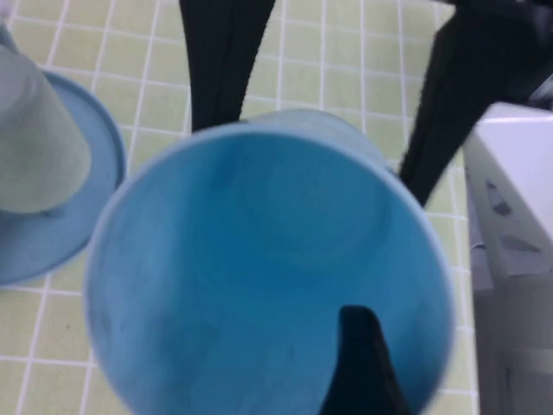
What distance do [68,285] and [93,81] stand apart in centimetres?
18.1

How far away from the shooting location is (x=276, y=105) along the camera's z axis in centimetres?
46.1

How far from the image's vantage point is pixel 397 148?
0.46 metres

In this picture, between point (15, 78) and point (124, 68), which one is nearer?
point (15, 78)

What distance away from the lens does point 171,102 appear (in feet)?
1.53

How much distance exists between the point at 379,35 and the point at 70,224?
0.34 metres

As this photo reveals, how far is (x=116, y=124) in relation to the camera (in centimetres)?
43.5

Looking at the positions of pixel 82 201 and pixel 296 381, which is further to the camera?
pixel 82 201

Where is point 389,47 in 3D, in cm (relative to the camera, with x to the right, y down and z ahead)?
(11.4, -16.2, 51.0)

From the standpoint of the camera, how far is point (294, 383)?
135mm

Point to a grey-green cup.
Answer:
(34,139)

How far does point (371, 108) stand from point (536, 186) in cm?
22.9

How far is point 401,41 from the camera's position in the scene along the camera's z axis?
0.51 m

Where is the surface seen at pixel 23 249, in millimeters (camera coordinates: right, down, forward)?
(-184, 26, 392)

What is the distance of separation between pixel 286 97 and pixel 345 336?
392 mm

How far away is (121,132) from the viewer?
1.436 ft

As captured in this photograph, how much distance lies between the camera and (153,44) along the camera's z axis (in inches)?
19.12

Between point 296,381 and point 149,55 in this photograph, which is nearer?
point 296,381
